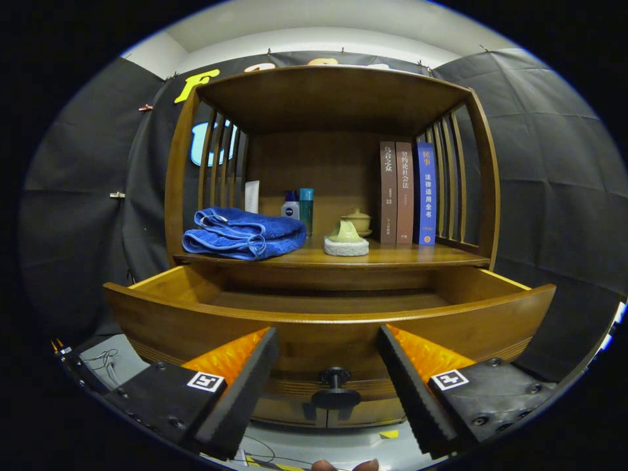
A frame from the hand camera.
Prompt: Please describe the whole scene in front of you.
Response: I see a wooden cabinet with slatted sides and its drawer pulled open, with my two gripper jaws reaching in from the bottom of the view. On the shelf are a blue towel, a few bottles or tubes, a small lidded pot, a pale object on a white base and three upright books. Dark cloth hangs behind the cabinet, with a yellow letter F visible at the upper left.

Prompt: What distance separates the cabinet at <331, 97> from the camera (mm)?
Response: ~377 mm.

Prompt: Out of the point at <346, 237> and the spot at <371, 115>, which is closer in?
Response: The point at <346, 237>.

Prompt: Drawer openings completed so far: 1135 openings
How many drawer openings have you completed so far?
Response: 1135 openings.

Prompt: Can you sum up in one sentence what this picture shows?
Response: A wooden cabinet with an open drawer stands in front of my gripper, with a towel, some bottles, books and a few small items on its shelf.

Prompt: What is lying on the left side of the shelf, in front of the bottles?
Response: A folded blue towel.

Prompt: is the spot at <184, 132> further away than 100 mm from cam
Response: Yes.

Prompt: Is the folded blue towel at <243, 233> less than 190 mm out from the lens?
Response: No.

